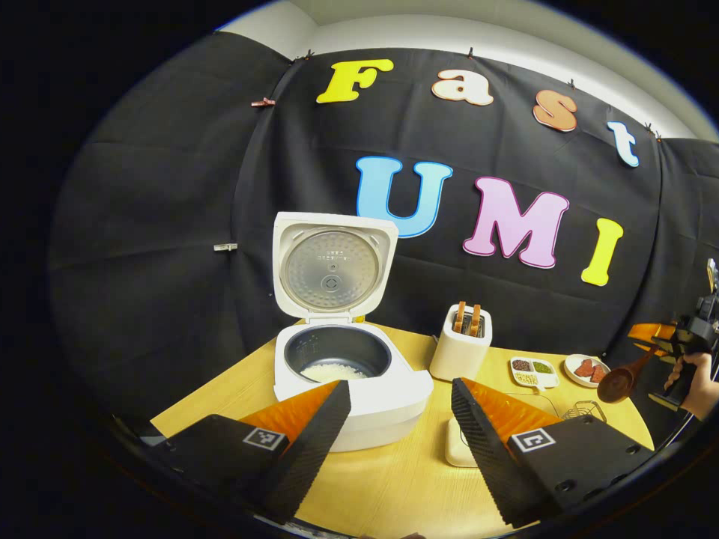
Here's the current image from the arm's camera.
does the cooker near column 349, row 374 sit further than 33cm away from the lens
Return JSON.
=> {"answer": true}
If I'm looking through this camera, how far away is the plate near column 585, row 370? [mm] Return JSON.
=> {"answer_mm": 421}
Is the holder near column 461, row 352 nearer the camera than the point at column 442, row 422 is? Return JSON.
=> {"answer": false}
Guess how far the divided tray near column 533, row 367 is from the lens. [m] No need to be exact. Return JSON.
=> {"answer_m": 0.51}
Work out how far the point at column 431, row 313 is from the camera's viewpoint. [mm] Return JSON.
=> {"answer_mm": 790}
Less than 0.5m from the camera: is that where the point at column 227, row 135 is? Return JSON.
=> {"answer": false}
